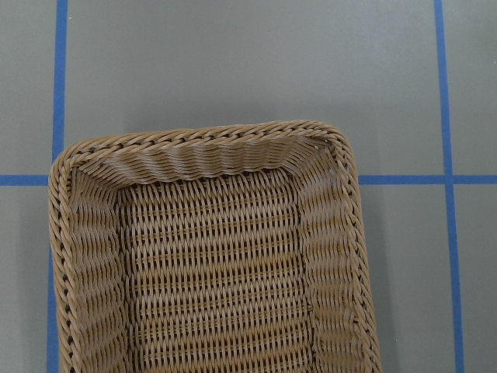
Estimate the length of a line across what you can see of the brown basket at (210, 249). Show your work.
True size ≈ 24.7 cm
Edge pixels: (54, 269), (364, 244)
Size in pixels = √((364 − 54)² + (269 − 244)²) = 311 px
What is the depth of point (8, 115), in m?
0.342
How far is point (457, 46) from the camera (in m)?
0.408
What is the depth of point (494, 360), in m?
0.381
